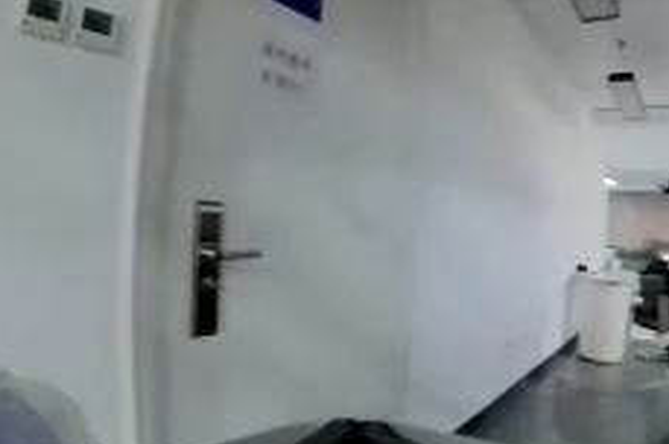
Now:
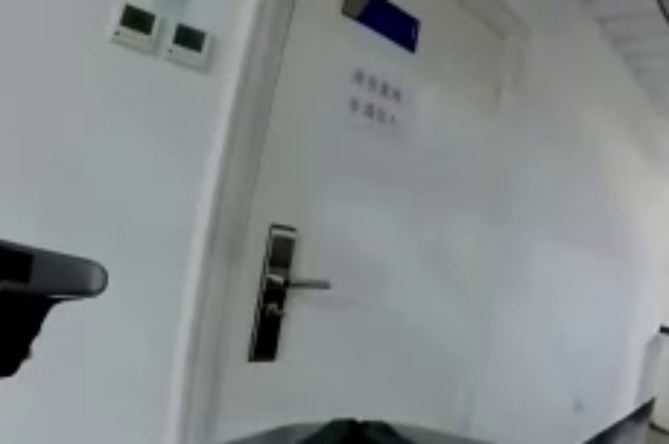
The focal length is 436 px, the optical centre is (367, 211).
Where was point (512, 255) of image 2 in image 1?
[430, 209]
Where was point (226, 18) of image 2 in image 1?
[132, 0]
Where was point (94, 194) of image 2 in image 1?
[18, 188]
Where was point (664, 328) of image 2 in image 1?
[581, 267]
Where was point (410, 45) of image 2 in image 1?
[315, 14]
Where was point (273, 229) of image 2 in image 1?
[199, 205]
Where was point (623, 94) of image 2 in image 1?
[523, 50]
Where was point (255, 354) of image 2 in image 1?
[197, 330]
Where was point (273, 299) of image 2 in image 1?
[207, 273]
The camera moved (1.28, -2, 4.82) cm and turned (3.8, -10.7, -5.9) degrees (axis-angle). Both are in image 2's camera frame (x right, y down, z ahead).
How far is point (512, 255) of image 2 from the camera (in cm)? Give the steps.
Same point in image 1: (430, 209)
Lens distortion: small
With the camera's turn undone = (430, 209) rotated by (-3.8, 10.7, 5.9) degrees = (515, 250)
Disparity in y = 250 − 255 = -5 px, too small to triangulate
Depth ≈ 166.5 cm
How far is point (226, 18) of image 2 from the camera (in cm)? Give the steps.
Same point in image 1: (132, 0)
Lens distortion: too large to triangulate
Depth ≈ 90.3 cm
